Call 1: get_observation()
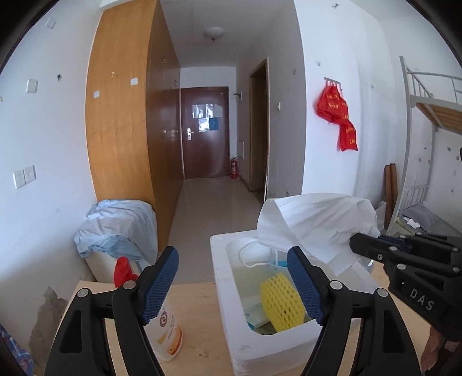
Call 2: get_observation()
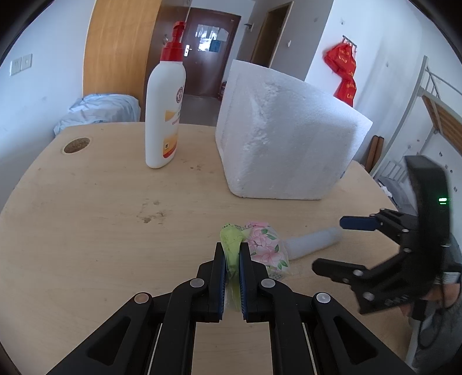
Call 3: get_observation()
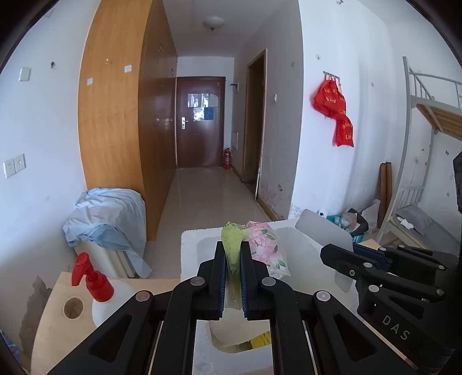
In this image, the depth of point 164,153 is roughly 87.2 inches.
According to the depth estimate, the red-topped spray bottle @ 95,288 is 4.7 inches from the camera.
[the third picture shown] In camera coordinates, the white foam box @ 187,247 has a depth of 7.7 inches.
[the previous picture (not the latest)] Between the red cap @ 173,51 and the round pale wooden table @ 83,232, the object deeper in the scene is the red cap.
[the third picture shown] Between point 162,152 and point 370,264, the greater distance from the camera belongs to point 162,152.
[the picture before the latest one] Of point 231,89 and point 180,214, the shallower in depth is point 180,214.
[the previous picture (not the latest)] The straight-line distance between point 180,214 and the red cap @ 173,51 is 7.6 inches.
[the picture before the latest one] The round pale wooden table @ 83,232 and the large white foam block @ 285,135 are 9.3 inches apart.
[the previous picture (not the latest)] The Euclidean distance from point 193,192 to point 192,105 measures 119.8 inches.
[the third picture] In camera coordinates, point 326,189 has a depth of 61.6 inches.
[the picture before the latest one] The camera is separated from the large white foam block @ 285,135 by 7.0 inches.
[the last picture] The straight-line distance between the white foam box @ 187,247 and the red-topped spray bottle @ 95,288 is 4.6 inches.
